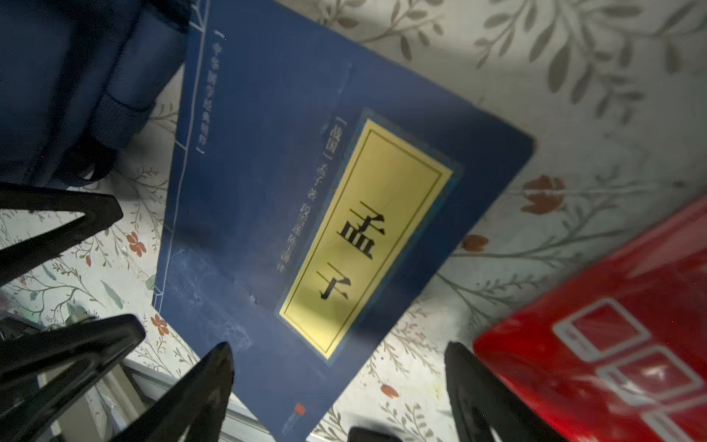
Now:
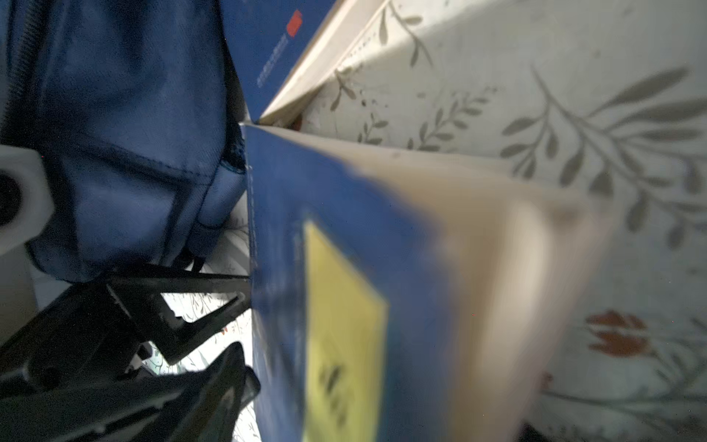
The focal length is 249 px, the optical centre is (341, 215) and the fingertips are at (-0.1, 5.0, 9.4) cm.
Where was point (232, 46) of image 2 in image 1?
out of view
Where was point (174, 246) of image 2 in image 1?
[70, 125]
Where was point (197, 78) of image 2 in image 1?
out of view
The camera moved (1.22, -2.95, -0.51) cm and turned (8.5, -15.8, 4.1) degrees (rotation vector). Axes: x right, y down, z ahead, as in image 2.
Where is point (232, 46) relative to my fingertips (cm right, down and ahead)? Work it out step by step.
In image 1: out of view, so can't triangulate
Estimated depth: about 11.6 cm
Right of the camera: about -5.1 cm
Down from the camera: about -7.4 cm
From the fingertips = (right, down, depth) - fingertips = (-5.1, -7.4, 11.6) - (-0.1, 5.0, 9.4) = (-5.0, -12.4, 2.2) cm
Is that point where the fingertips would close? no
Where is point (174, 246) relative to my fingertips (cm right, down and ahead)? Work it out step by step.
In image 1: (70, 125)
Lens distortion: small, but non-square pixels can throw off triangulation
Estimated depth: about 16.5 cm
Right of the camera: about -11.1 cm
Down from the camera: about 1.9 cm
From the fingertips = (right, down, depth) - fingertips = (-11.1, 1.9, 16.5) - (-0.1, 5.0, 9.4) = (-11.0, -3.1, 7.1) cm
Is that point where the fingertips would close? no
